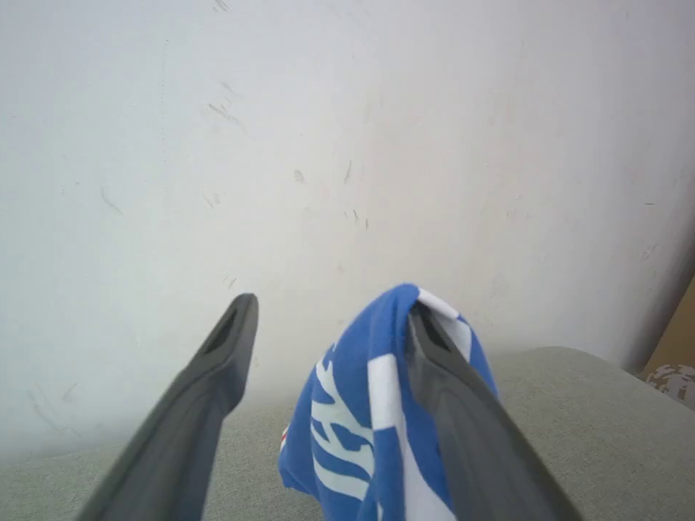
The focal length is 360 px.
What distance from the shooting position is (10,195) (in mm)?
316

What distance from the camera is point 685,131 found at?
2.211 feet

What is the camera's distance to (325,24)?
365 millimetres

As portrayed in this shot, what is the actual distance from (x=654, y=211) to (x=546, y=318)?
32.3 cm

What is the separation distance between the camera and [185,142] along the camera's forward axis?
357 millimetres

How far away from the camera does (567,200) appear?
0.611 meters

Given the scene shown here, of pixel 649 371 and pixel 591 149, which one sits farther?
pixel 649 371

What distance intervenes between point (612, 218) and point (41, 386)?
3.049 feet

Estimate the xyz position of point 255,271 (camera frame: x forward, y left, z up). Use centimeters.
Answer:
(44.2, 11.5, -1.4)

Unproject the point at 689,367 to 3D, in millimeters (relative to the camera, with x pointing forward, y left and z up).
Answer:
(835, -812, -256)

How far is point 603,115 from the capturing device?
22.45 inches

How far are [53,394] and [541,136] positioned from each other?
735 mm

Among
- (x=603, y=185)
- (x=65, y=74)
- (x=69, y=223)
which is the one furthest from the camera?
(x=603, y=185)

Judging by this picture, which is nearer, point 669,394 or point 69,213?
point 69,213

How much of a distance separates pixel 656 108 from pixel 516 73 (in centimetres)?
35.1

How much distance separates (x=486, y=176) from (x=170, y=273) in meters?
0.443

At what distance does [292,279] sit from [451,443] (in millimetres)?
408

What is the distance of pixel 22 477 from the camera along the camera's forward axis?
30.4 centimetres

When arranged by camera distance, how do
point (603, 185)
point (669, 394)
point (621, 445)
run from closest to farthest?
point (621, 445) < point (603, 185) < point (669, 394)

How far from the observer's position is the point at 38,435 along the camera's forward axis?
41.5cm

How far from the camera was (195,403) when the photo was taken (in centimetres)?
6.9

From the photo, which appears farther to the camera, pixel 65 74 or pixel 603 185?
pixel 603 185

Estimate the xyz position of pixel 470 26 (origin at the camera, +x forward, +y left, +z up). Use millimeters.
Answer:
(427, -151, 287)
